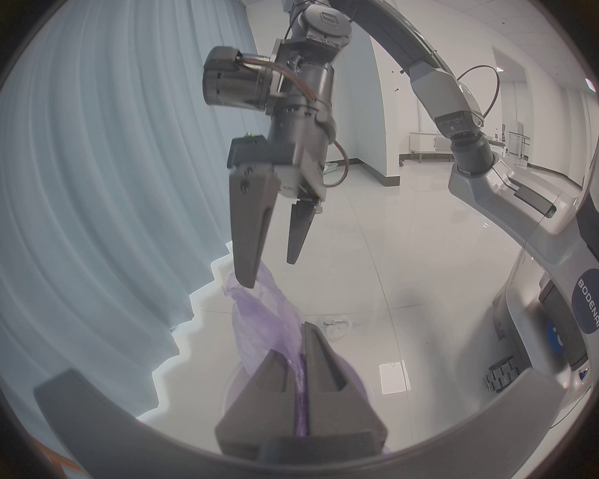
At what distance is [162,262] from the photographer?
50.6 cm

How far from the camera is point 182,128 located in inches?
22.12

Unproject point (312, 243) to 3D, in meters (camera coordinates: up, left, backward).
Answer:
(-0.021, -0.067, -0.847)

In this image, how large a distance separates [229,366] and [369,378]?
0.404 m

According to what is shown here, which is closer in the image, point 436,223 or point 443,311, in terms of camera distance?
point 443,311

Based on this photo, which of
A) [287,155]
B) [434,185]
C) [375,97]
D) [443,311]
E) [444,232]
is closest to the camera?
[287,155]

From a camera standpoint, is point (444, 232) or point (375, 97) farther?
point (375, 97)

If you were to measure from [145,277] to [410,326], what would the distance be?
0.833 meters

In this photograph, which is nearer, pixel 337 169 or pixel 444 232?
pixel 444 232

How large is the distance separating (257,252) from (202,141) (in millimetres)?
906

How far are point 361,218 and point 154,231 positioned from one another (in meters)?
1.029

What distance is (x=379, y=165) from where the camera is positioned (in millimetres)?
1410

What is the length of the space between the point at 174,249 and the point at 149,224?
0.136 metres

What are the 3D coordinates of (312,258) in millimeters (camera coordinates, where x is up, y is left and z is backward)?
(-86, -60, -755)

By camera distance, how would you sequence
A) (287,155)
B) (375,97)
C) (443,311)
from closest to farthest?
(287,155) → (443,311) → (375,97)

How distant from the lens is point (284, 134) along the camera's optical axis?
0.112m

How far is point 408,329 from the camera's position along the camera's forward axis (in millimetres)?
403

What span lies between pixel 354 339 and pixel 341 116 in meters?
2.434

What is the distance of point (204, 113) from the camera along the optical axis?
68.8 cm

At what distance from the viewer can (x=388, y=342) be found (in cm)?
38.8

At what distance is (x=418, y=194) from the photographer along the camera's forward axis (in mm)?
1127

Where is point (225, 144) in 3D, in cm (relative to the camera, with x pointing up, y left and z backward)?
(58.7, 45.4, -89.1)

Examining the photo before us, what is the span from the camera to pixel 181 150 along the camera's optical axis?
56.0 cm
